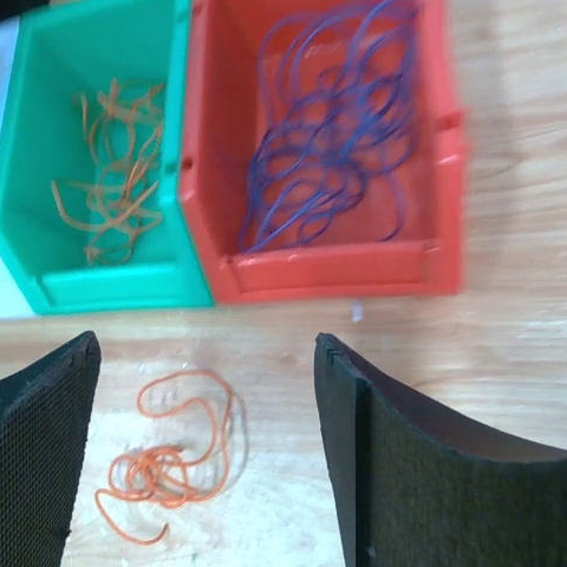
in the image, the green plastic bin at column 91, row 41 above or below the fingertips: Above.
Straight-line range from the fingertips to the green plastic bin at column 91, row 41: 25.2 cm.
